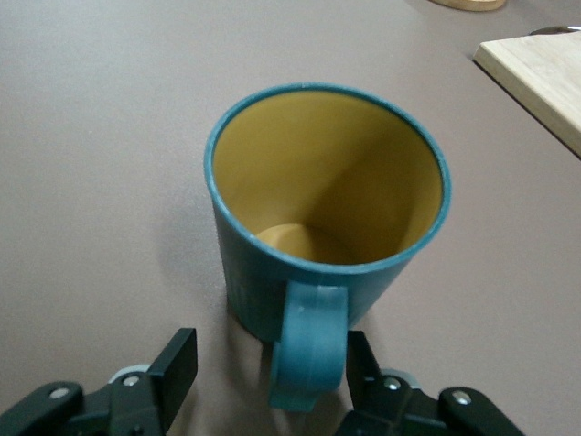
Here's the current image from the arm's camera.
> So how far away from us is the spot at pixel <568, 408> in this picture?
The camera is separated from the spot at pixel <568, 408> by 171 millimeters.
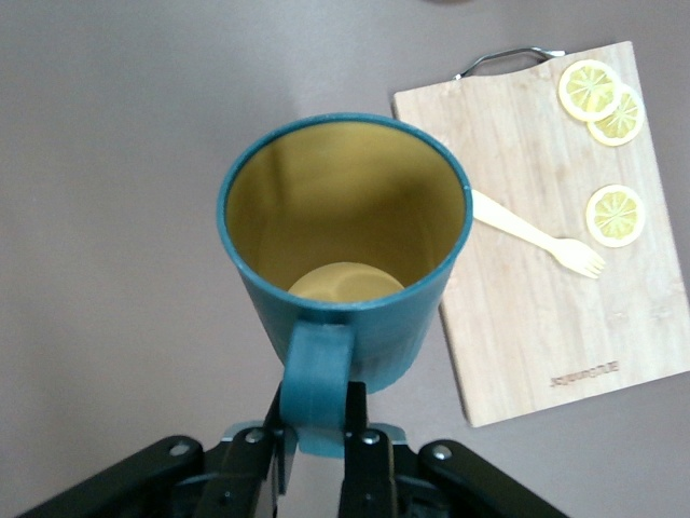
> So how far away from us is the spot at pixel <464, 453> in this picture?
The camera is separated from the spot at pixel <464, 453> by 111 millimeters.
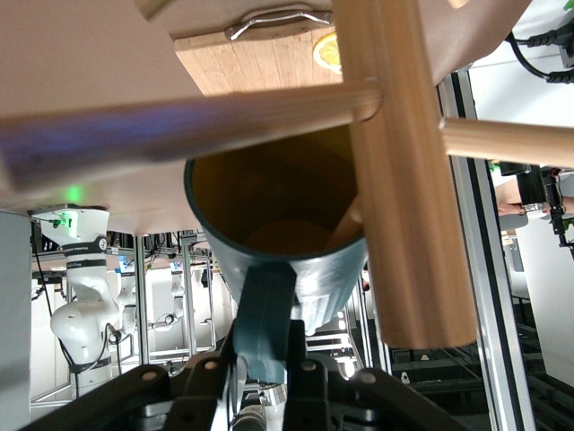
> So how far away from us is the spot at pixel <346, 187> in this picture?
The camera is separated from the spot at pixel <346, 187> by 172 millimeters.
